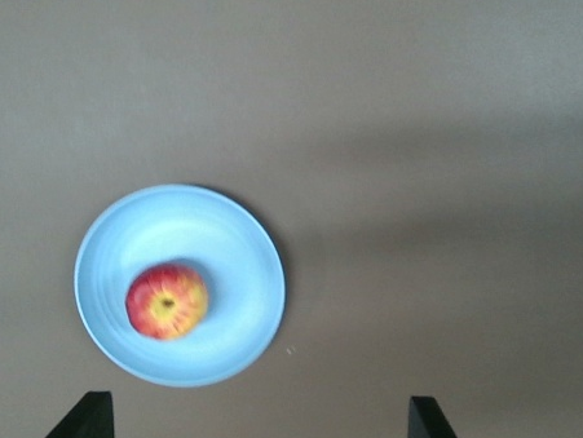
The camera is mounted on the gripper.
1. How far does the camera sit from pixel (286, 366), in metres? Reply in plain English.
Measured from the camera, pixel (286, 366) is 0.518 metres away.
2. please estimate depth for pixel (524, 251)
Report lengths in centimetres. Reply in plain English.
Looking through the camera, pixel (524, 251) is about 50.2 centimetres away.
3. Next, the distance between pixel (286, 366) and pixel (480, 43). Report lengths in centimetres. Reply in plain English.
The distance separating pixel (286, 366) and pixel (480, 43) is roughly 36.9 centimetres.
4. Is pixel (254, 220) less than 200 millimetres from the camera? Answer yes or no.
No.
